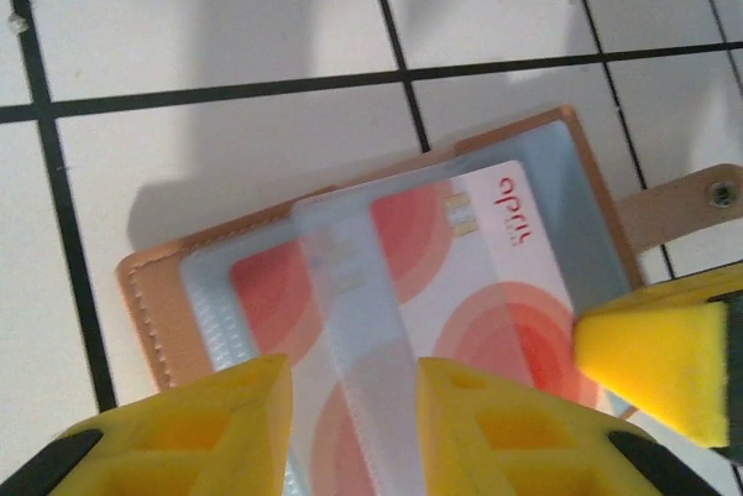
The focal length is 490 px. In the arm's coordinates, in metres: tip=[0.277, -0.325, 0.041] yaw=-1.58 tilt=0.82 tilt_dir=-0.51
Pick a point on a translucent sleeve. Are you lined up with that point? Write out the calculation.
Translucent sleeve: pixel (348, 312)
Spot straight below the gripper: (312, 370)
Error right in the picture ≈ 0.009 m
Error up in the picture ≈ 0.013 m
Picture right, in the arm's axes = (cos(yaw), sin(yaw)) = (cos(-1.58), sin(-1.58)) = (-0.009, -1.000)
Picture up, in the arm's axes = (-sin(yaw), cos(yaw)) = (1.000, -0.009)
Move = error right × picture right + error up × picture up = 0.009 × (-0.009, -1.000) + 0.013 × (1.000, -0.009) = (0.013, -0.009) m
New position = tip + move = (0.277, -0.325) + (0.013, -0.009) = (0.290, -0.334) m
Distance to move = √(0.013² + (-0.009)²) = 0.016 m
Lined up (within 0.02 m)? 0.016 < 0.02, so yes
